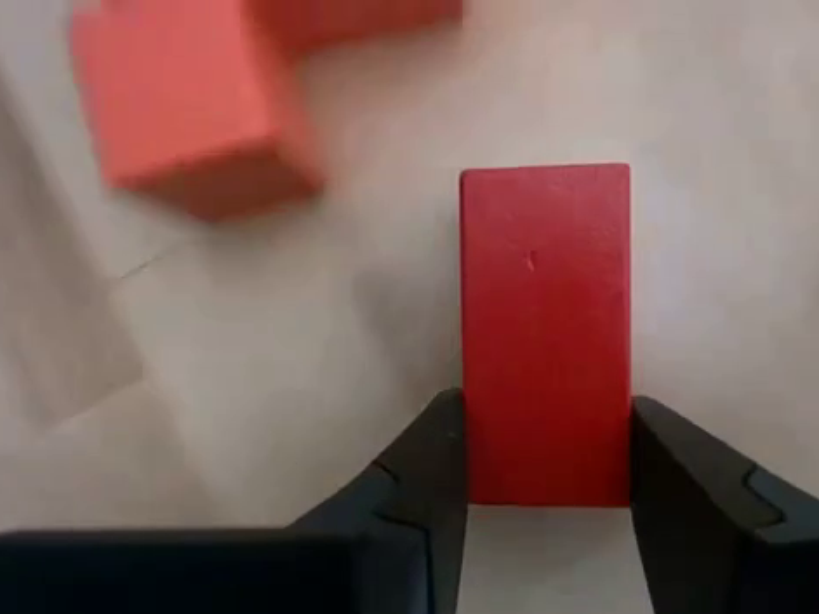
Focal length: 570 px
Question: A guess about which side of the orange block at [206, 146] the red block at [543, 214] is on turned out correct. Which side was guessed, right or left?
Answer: Right.

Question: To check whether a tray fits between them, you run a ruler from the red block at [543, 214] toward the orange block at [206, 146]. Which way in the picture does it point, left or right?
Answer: Left.

